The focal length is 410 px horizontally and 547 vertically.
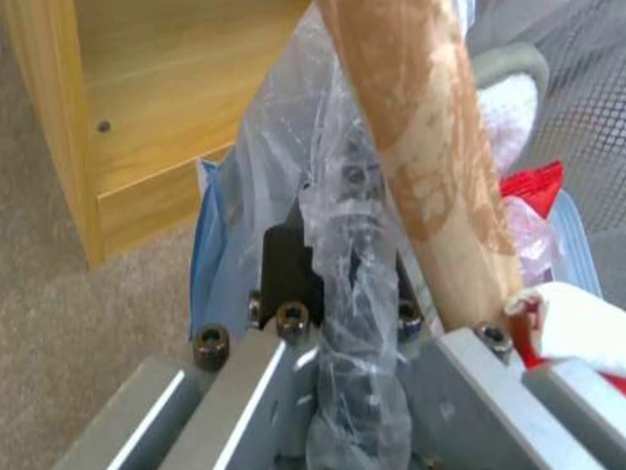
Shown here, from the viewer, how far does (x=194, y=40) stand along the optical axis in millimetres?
541

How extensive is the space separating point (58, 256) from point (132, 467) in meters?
0.459

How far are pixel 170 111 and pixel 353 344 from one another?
429 mm

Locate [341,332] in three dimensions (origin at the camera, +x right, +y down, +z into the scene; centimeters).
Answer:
(0.7, 1.8, 10.4)

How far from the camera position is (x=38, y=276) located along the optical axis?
16.88 inches

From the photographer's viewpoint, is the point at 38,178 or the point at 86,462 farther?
the point at 38,178

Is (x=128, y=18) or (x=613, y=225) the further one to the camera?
(x=128, y=18)

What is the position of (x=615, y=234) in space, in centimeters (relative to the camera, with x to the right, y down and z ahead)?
(16.8, -0.1, 23.9)

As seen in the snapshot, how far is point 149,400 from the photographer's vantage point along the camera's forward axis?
7.6cm

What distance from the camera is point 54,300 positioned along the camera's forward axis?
0.424 metres

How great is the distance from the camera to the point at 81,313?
1.399 feet

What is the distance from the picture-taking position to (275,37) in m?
0.598

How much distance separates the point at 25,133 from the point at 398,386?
578 millimetres

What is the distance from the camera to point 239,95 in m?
0.516

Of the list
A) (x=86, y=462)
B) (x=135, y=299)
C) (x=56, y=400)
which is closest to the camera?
(x=86, y=462)

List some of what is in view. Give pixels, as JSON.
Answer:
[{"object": "wooden stick", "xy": [409, 111]}, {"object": "clear plastic liner", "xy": [350, 269]}]

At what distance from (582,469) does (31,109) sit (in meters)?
0.642

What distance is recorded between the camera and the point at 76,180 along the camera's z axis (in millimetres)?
374
